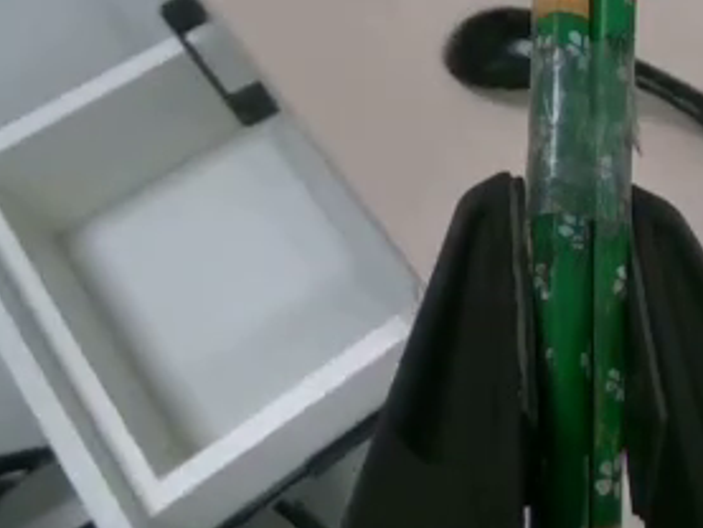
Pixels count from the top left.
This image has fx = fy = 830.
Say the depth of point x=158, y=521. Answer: approx. 23.2 in
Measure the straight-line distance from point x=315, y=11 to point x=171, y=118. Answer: approx. 17.5 in
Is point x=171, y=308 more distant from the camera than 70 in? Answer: no
